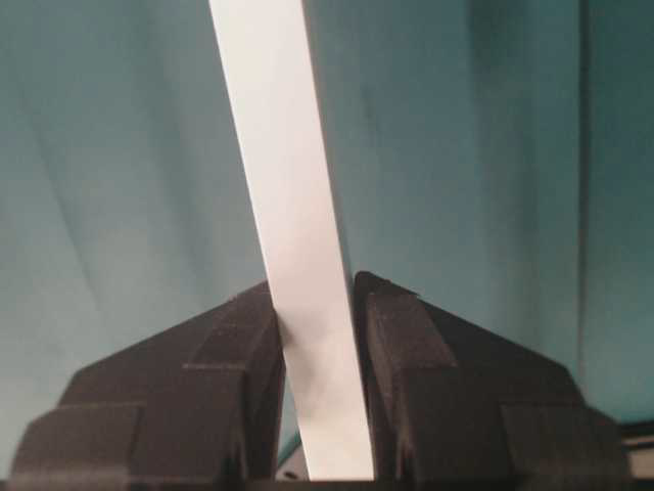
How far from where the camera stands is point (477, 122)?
1.300 feet

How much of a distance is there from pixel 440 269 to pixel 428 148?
0.083m

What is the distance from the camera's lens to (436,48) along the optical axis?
0.381m

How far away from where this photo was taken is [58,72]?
1.296 ft

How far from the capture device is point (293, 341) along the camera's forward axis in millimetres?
130

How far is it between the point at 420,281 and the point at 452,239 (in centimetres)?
3.6

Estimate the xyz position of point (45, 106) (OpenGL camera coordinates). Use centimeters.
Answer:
(-16.9, 9.0, -40.5)

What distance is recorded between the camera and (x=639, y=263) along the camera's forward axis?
1.402ft

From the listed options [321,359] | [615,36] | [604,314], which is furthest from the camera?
[604,314]

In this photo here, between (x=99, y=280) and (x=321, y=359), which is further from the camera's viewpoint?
(x=99, y=280)

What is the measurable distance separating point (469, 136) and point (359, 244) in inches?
3.88

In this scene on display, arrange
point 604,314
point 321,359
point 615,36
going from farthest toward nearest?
point 604,314 → point 615,36 → point 321,359

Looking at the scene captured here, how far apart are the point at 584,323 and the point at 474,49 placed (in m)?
0.200

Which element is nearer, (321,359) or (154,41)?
(321,359)

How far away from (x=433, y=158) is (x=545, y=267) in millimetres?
106

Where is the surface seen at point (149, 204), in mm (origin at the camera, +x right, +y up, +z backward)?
(-113, 33, -433)

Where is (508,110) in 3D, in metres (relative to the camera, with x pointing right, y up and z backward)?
(0.109, 0.085, -0.391)

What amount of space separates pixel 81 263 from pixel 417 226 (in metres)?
0.228

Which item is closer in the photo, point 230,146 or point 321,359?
point 321,359

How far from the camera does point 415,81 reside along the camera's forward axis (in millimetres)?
389

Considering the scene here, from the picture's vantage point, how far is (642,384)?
0.469 meters

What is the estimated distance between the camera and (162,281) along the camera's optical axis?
0.459 m

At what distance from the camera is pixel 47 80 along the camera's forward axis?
397mm
